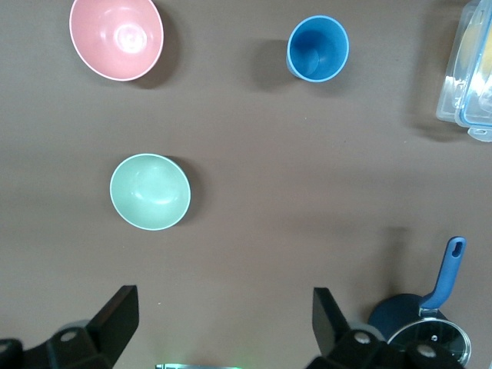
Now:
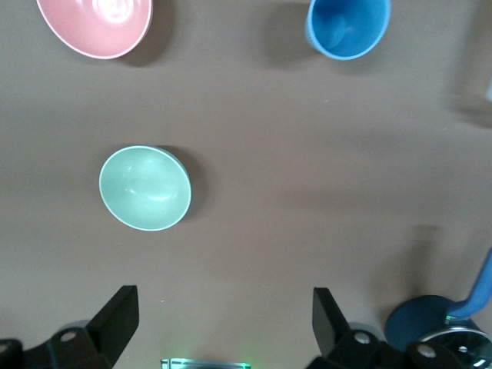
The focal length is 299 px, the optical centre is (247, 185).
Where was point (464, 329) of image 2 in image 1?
[434, 319]
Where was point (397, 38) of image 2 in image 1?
[360, 68]
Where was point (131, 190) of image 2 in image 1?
[137, 193]
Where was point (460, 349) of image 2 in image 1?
[432, 338]
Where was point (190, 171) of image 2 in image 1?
[189, 177]
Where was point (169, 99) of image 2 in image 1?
[173, 116]
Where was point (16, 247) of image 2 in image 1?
[25, 250]
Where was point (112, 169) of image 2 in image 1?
[122, 174]
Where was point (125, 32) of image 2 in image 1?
[139, 60]
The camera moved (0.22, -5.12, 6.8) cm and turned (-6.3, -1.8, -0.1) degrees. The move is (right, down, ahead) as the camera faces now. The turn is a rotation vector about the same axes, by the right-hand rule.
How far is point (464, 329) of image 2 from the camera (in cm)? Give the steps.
Same point in image 1: (434, 319)
Lens distortion: small
With the camera's turn undone = (434, 319) rotated by (6.3, 1.8, 0.1) degrees = (439, 284)
Disparity in y = 284 - 329 = -45 px
Pixels from centre = 284 - 185 = 99 px
Depth = (focal length * move down - pixels from centre * move ahead) / disparity = (299 * (-5.12) - 99 * 6.8) / (-45) = (-1530.88 - 673.2) / (-45) = -2204.08 / (-45) = 49.0 cm
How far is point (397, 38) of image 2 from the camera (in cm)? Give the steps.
Same point in image 1: (360, 68)
Lens distortion: small
With the camera's turn undone = (360, 68) rotated by (6.3, 1.8, 0.1) degrees = (377, 27)
Disparity in x = 377 - 397 = -20 px
Pixels from centre = 377 - 247 = 130 px
Depth = (focal length * move right - pixels from centre * move ahead) / disparity = (299 * 0.22 - 130 * 6.8) / (-20) = (65.78 - 884) / (-20) = -818.22 / (-20) = 40.9 cm
